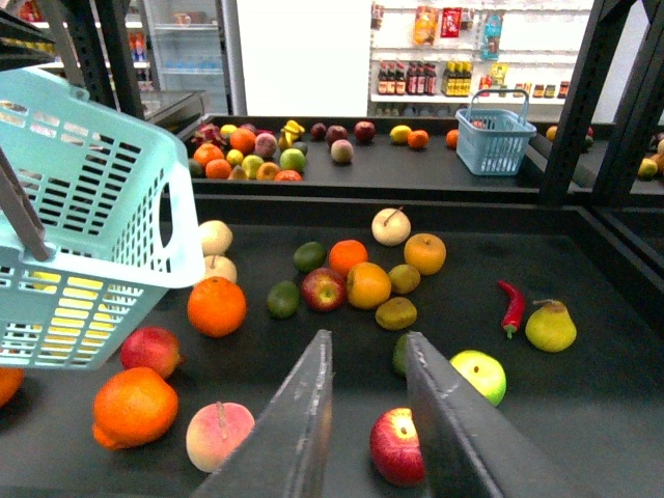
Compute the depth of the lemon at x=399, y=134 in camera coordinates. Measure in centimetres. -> 166.3 cm, roughly.
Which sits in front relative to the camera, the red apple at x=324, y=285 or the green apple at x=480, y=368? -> The green apple is the nearer one.
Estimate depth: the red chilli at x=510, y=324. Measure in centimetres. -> The depth is 70.0 cm.
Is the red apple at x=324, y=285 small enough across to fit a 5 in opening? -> Yep
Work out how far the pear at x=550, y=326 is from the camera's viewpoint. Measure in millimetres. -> The pear at x=550, y=326 sits about 653 mm away.
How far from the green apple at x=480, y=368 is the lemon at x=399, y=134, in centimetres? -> Estimated: 127.1 cm.
